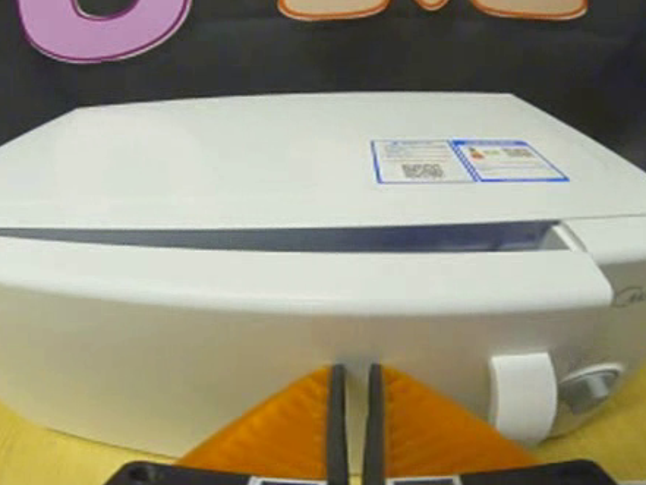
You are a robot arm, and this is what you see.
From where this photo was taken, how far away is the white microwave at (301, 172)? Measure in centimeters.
19.6 cm

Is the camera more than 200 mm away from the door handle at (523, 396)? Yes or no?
No

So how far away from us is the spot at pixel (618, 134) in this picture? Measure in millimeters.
506 mm

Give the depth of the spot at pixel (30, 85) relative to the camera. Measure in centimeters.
51.9 cm

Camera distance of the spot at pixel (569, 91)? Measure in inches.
19.0 in

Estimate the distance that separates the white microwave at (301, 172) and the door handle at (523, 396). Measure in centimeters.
13.3 cm

